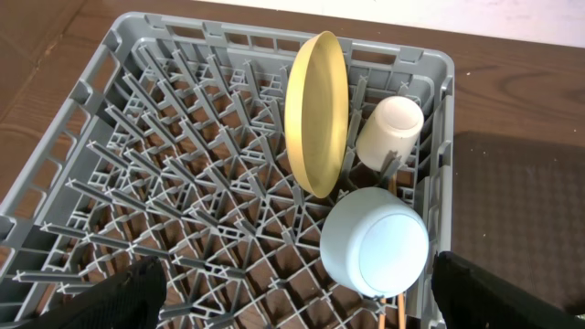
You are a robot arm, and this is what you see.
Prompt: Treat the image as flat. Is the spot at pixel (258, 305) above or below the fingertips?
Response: In the image, the spot at pixel (258, 305) is below the fingertips.

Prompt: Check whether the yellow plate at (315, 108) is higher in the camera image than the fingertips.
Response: Yes.

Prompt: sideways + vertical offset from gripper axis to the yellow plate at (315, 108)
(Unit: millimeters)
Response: Move 26 mm right and 28 mm down.

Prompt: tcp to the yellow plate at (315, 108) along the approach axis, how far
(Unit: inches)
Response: Still 11.6 in.

